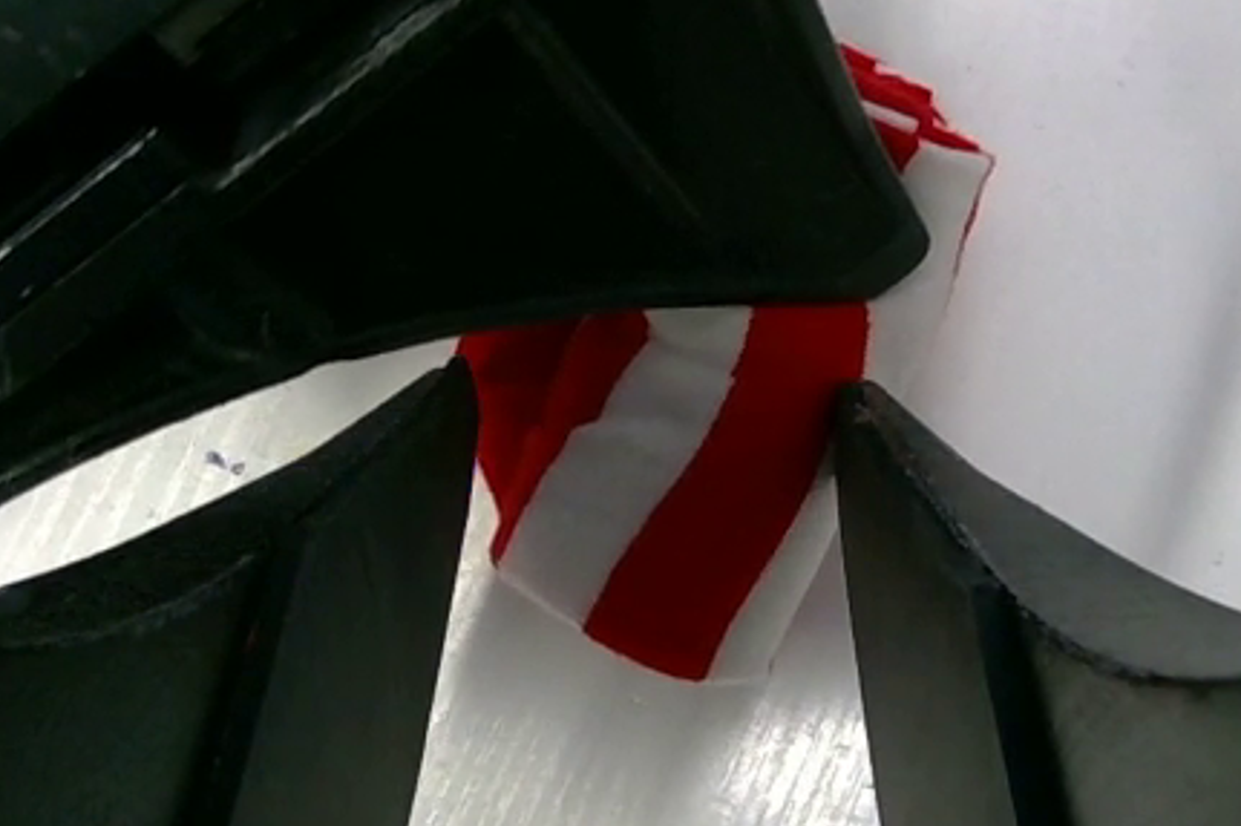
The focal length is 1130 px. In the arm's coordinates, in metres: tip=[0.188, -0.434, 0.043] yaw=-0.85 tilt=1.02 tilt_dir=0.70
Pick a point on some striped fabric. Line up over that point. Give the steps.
Striped fabric: pixel (649, 436)
Spot straight below the gripper: (654, 403)
Gap right in the image ≈ -0.001 m
Gap up in the image ≈ -0.004 m
Image right, in the arm's axes = (cos(yaw), sin(yaw)) = (cos(-0.85), sin(-0.85)) = (0.660, -0.751)
Image up, in the arm's axes = (-sin(yaw), cos(yaw)) = (0.751, 0.660)
Move = gap right × image right + gap up × image up = -0.001 × (0.660, -0.751) + (-0.004) × (0.751, 0.660) = (-0.004, -0.002) m
Goal = tip + move = (0.188, -0.434) + (-0.004, -0.002) = (0.184, -0.436) m
Length of the move = √((-0.004)² + (-0.002)²) = 0.004 m
Lined up before moving (within 0.02 m)? 0.004 < 0.02, so yes
